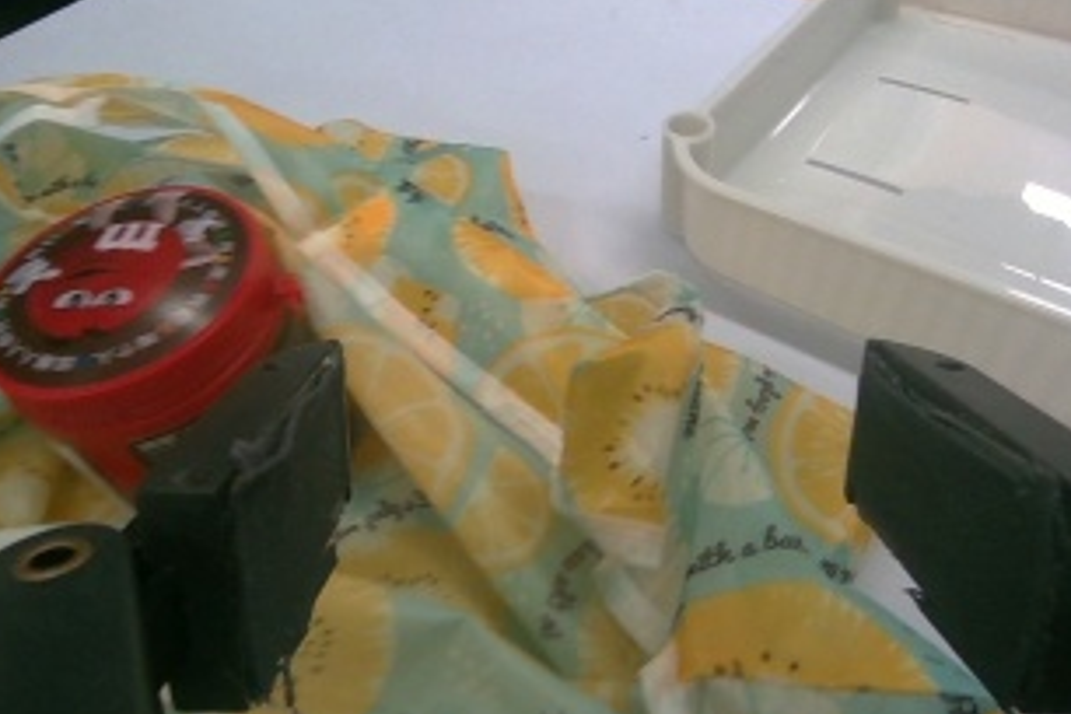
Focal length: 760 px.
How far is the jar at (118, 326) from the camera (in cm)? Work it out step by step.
Real size ≈ 6.3 cm
Edges: (30, 417), (238, 205)
Size in pixels = sqrt((238 - 30)^2 + (417 - 205)^2) = 297 px
Distance = focal length * real size / size in pixels = 760 * 6.3 / 297 = 16.1 cm
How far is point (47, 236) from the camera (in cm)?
17.9
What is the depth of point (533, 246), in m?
0.217
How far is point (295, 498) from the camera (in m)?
0.080
